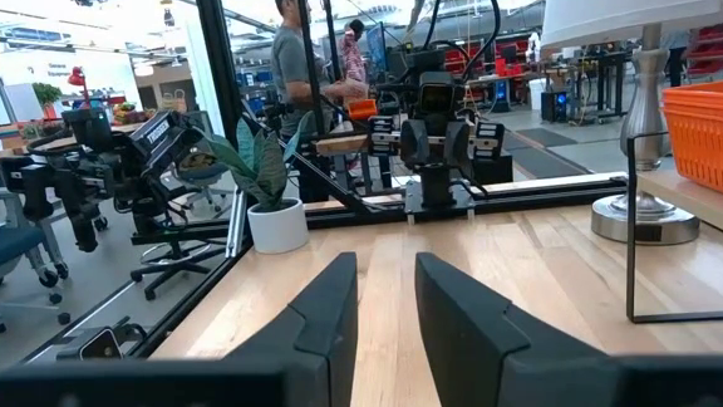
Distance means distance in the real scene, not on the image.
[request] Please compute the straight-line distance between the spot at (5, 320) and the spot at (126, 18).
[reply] 11.5 ft
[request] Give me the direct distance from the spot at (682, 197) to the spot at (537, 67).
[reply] 17.9 ft
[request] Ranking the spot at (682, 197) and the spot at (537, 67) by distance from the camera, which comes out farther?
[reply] the spot at (537, 67)
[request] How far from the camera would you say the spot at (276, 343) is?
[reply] 0.2 ft
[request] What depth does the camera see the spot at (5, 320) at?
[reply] 7.0 ft
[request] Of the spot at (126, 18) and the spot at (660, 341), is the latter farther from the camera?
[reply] nope
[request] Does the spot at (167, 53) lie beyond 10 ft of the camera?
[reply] yep
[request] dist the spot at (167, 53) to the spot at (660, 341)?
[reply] 17.2 ft
